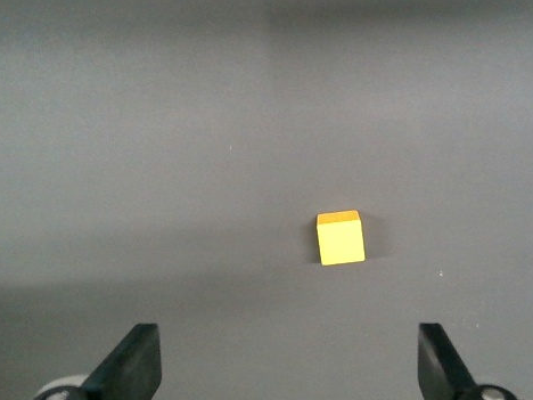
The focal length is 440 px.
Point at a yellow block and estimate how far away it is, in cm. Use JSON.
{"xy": [337, 227], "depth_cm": 50.1}
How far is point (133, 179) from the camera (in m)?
0.548
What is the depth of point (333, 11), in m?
0.513
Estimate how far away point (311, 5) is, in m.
0.512
